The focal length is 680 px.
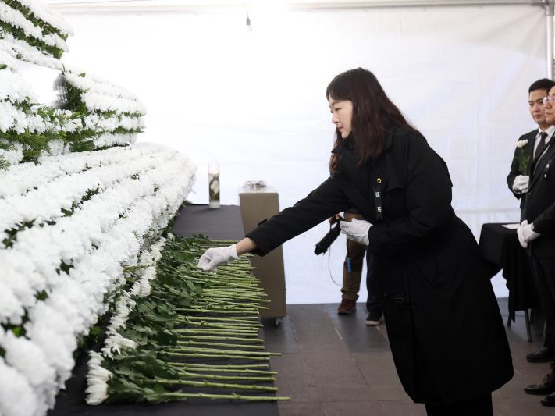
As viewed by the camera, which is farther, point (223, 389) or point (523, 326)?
point (523, 326)

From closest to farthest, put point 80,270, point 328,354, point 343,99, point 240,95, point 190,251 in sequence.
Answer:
1. point 80,270
2. point 343,99
3. point 190,251
4. point 328,354
5. point 240,95

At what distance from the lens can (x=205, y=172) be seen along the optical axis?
6.88m

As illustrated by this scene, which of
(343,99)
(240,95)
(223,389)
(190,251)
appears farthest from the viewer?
(240,95)

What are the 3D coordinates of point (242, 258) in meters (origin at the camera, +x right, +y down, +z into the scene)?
(-0.19, 0.27, 3.63)

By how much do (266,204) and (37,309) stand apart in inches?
199

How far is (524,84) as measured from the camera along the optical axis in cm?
684

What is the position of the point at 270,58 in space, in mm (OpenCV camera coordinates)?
(-69, -1458, 6691)

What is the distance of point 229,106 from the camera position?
6.77 metres

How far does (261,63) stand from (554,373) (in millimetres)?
3836

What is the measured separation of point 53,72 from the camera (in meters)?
2.57

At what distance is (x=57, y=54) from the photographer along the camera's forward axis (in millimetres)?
3153

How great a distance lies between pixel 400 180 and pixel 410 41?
174 inches

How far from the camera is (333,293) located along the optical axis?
7.07 meters

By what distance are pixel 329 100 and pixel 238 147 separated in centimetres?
411

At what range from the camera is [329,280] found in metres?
7.02

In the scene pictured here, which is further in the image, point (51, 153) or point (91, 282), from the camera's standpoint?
point (51, 153)

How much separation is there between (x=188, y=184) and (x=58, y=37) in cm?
140

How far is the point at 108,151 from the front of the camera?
9.79 feet

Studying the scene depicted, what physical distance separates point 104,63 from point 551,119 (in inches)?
162

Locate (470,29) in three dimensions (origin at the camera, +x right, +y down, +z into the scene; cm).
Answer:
(189, -175, 675)

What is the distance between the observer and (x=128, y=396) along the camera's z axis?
1564 millimetres

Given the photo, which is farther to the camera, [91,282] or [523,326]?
[523,326]
